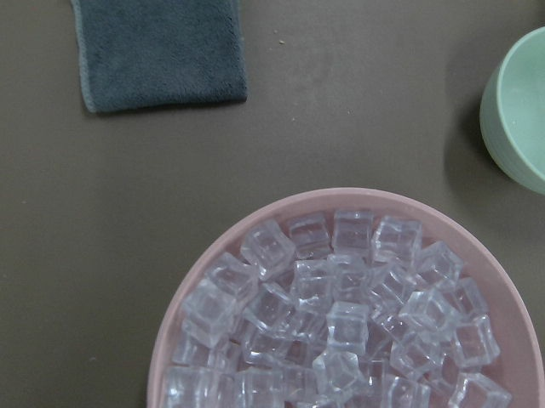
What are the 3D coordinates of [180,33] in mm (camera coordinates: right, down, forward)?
(-73, -133, 309)

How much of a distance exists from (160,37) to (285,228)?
0.194 m

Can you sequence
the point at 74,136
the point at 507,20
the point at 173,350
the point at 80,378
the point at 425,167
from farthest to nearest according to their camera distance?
the point at 507,20
the point at 425,167
the point at 74,136
the point at 80,378
the point at 173,350

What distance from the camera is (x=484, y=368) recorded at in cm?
22.7

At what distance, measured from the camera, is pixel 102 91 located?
291 millimetres

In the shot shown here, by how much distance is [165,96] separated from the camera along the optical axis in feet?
0.975

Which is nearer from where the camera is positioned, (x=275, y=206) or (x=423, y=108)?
(x=275, y=206)

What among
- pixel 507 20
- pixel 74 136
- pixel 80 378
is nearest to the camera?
pixel 80 378

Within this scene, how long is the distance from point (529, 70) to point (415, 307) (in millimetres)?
225

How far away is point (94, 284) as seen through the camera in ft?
0.921

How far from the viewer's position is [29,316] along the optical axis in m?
0.273

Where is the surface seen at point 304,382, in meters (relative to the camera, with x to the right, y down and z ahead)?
(0.019, 0.111, 0.244)

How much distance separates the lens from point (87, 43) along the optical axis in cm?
30.0

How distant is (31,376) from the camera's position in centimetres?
26.6

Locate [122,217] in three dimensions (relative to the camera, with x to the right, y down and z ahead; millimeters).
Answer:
(-112, 11, 290)

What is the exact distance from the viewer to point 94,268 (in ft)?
0.927

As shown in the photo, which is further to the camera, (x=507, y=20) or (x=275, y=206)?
(x=507, y=20)

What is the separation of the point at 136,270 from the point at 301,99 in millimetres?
184

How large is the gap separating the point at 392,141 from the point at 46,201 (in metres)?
0.270

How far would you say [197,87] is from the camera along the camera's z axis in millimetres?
301

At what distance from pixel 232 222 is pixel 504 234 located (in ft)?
0.723

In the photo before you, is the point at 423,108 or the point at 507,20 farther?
the point at 507,20

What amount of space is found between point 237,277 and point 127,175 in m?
0.140
